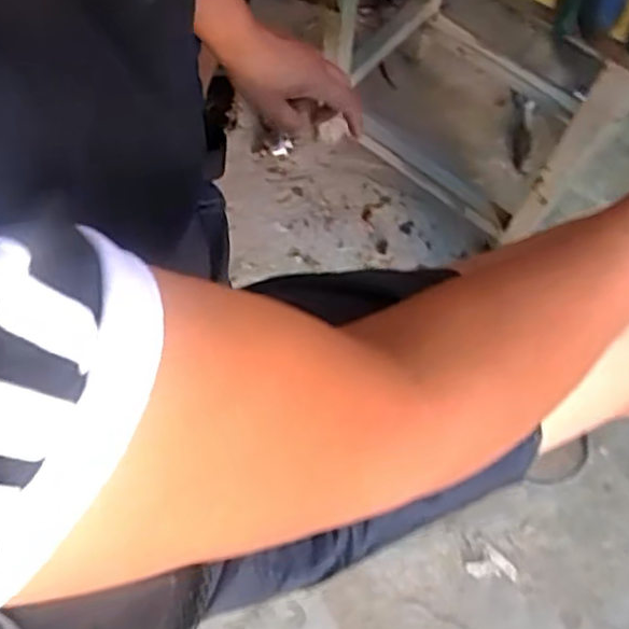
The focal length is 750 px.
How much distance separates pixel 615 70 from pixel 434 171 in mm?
351

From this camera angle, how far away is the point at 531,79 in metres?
0.952

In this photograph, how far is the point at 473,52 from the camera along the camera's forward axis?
970 millimetres

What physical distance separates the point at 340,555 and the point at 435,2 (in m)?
0.765

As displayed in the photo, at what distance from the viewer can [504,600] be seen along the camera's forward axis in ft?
2.691

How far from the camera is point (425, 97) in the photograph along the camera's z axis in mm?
1096

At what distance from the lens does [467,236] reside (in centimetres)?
96.7

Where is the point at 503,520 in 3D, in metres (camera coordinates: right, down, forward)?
(0.196, 0.214, 0.852)

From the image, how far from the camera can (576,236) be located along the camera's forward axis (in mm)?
378

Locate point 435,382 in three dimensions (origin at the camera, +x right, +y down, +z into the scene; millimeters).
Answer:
(41, 22, 268)

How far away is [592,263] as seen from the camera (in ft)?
1.174

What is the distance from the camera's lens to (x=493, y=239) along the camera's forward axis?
3.076 ft

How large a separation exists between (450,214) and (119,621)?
734 mm

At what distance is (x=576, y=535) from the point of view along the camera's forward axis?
848 mm

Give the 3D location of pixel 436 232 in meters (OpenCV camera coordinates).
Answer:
(0.153, -0.109, 0.975)
